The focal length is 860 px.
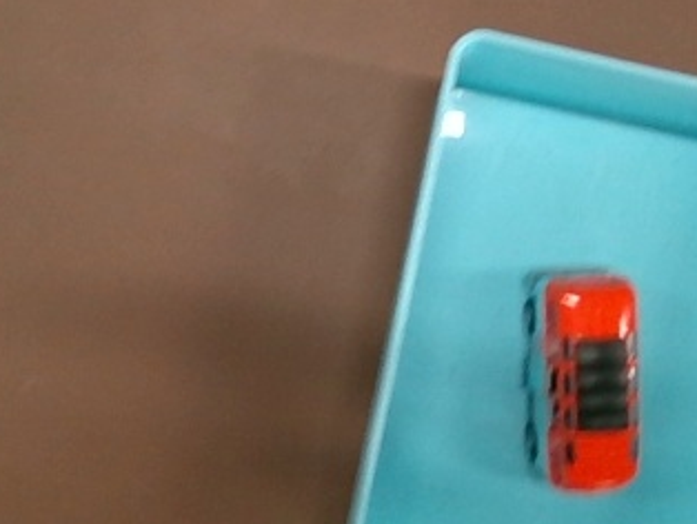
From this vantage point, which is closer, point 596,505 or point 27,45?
point 27,45

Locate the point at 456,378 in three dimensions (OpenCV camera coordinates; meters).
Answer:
(0.062, 0.068, 0.500)

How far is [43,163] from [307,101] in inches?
6.02

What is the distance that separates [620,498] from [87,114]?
1.251 ft

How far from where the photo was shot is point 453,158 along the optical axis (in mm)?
490

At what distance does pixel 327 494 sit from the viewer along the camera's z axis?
0.502 metres

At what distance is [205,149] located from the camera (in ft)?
1.590

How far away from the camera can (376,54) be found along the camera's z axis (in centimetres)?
48.5

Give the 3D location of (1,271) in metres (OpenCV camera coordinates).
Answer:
(-0.198, 0.006, 0.484)

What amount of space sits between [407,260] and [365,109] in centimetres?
10.9

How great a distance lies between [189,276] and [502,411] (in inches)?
7.79

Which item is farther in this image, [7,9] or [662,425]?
[662,425]

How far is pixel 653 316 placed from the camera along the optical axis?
502 millimetres

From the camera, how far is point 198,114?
1.584 ft

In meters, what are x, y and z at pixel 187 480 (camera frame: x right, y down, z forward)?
(-0.094, 0.128, 0.498)

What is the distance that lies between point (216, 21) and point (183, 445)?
24.2 centimetres

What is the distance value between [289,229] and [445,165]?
0.313 ft

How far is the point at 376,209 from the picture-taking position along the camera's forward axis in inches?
19.36

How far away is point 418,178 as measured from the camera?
49.2cm

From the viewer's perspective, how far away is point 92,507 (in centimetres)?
49.6
